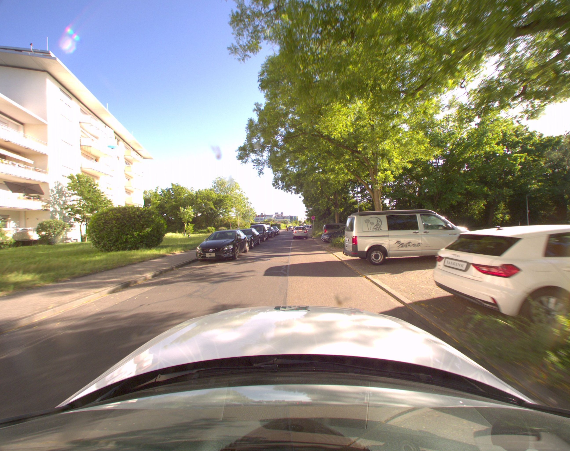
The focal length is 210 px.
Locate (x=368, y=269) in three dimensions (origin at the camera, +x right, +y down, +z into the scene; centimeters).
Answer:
(271, 152, 727)

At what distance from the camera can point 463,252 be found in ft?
11.8

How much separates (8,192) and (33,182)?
180 centimetres

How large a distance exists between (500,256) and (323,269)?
488cm

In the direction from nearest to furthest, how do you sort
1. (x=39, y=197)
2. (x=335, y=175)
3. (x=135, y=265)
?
(x=135, y=265) < (x=335, y=175) < (x=39, y=197)

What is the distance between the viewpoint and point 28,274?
644 centimetres

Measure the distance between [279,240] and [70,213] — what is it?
2063cm

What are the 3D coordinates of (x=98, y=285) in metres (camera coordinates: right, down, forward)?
(-5.22, 1.66, 5.86)

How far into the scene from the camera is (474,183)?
28244 millimetres

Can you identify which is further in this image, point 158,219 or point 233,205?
point 233,205

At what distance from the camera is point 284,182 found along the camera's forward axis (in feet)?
89.7

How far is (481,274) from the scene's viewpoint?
10.6 feet

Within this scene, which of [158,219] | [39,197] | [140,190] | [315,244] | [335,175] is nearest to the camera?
[158,219]

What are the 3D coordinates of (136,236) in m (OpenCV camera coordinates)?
(-8.77, 0.72, 12.28)

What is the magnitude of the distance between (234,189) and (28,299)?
5476cm

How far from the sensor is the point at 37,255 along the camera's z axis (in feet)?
36.1

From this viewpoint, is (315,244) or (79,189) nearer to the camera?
(315,244)

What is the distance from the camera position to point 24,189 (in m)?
19.3

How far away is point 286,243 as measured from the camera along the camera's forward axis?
1871cm

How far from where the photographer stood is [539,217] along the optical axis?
32079 millimetres

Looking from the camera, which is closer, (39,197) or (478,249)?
(478,249)

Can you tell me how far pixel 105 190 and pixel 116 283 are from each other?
101 ft

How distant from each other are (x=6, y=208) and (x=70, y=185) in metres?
4.66
